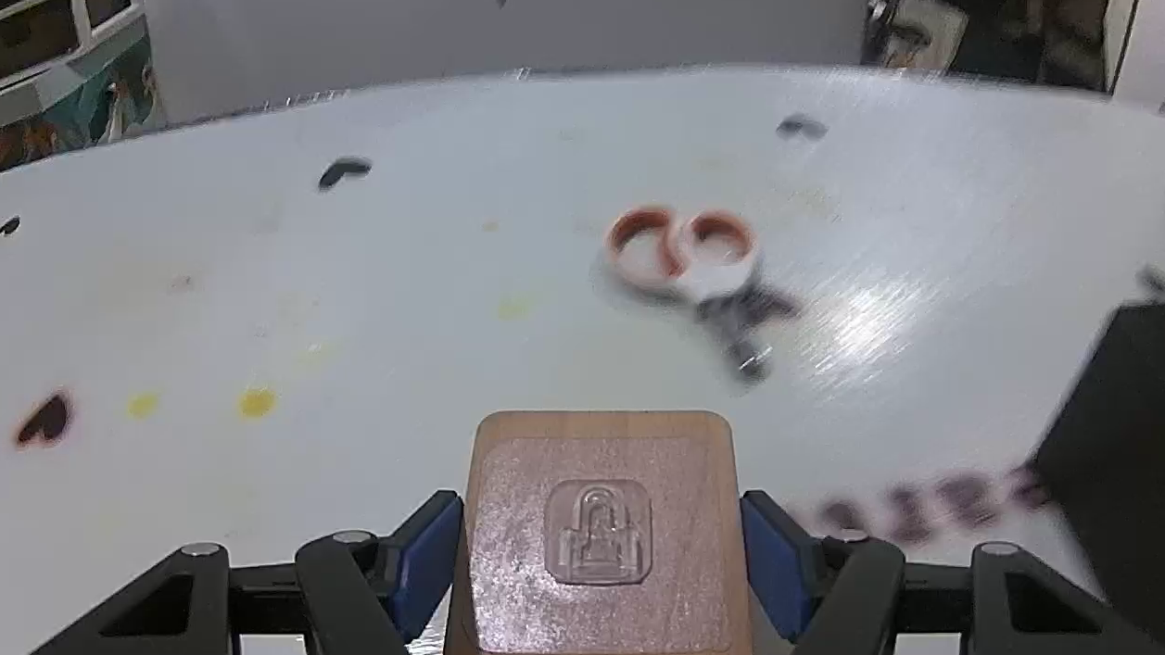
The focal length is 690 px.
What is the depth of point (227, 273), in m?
0.278
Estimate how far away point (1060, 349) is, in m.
0.243
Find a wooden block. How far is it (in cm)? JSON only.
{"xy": [600, 577], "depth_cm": 11.9}
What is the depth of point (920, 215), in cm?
31.4
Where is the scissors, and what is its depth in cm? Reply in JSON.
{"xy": [682, 264], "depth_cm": 26.7}
